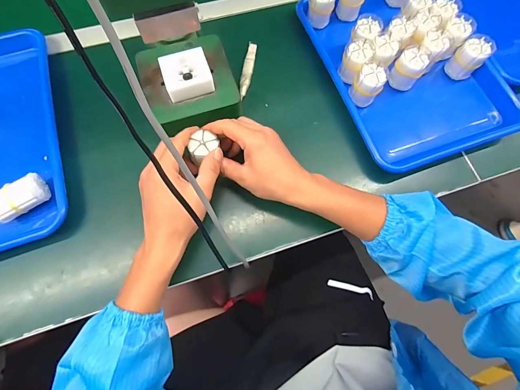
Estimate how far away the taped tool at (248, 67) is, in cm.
47.7
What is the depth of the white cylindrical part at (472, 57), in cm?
45.7
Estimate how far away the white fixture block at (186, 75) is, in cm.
40.5
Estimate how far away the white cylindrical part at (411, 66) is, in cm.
44.9
